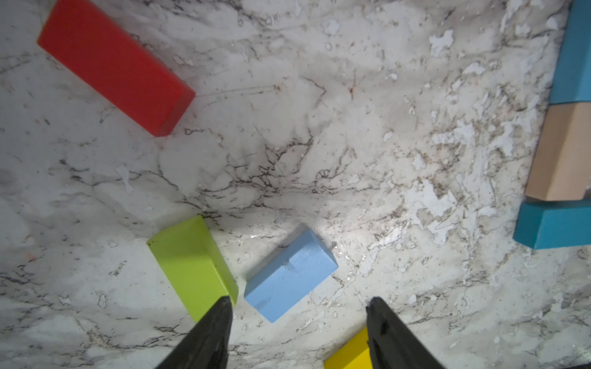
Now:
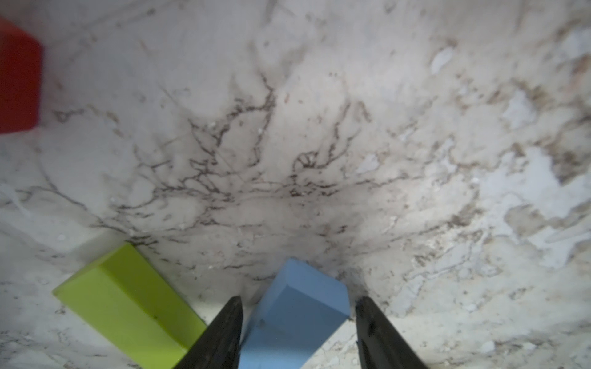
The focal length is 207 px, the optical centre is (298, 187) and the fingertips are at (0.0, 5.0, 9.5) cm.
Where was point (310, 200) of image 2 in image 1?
[322, 196]
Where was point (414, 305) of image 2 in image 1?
[373, 268]
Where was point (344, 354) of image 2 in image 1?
[328, 308]
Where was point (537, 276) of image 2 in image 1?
[433, 249]
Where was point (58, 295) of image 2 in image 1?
[151, 245]
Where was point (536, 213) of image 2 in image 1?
[429, 212]
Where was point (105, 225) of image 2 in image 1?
[187, 201]
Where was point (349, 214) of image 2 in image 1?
[342, 206]
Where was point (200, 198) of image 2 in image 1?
[259, 189]
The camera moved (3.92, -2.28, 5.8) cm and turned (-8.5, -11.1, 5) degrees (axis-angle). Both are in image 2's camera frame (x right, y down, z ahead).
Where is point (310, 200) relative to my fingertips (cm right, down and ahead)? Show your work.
Same point in image 1: (322, 196)
Lens distortion: small
Without the rotation = (322, 196) rotated by (8.5, 11.1, -5) degrees = (364, 161)
Parallax in x = 364 - 310 = 54 px
Pixels from centre = 364 - 298 = 66 px
Depth = (focal length · move right - pixels from centre · move ahead) / parallax = (207 · 3.92 - 66 · 5.8) / 54 = (811.44 - 382.8) / 54 = 428.64 / 54 = 7.9 cm
Right of the camera = (x - centre x) · depth / focal length = (310 - 298) · 7.9 / 207 = 0.5 cm
Down from the camera = (y - centre y) · depth / focal length = (200 - 187) · 7.9 / 207 = 0.5 cm
Offset = (right, down, depth) - fingertips = (0.5, 0.5, 7.9) - (0.0, 5.0, 9.5) = (0.5, -4.5, -1.6) cm
Between the fingers? no
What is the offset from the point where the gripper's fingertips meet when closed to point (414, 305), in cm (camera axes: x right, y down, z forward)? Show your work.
Same point in image 1: (373, 268)
Lens distortion: small
Without the rotation = (373, 268) rotated by (8.5, 11.1, -5) degrees = (424, 231)
Parallax in y = 231 - 305 = -74 px
Pixels from centre = 231 - 187 = 44 px
Depth = (focal length · move down - pixels from centre · move ahead) / parallax = (207 · (-2.28) - 44 · 5.8) / (-74) = (-471.96 - 255.2) / (-74) = -727.16 / (-74) = 9.8 cm
Right of the camera ≈ 5.5 cm
Down from the camera ≈ 5.2 cm
Offset = (right, down, depth) - fingertips = (5.5, 5.2, 9.8) - (0.0, 5.0, 9.5) = (5.5, 0.2, 0.3) cm
Between the fingers? no
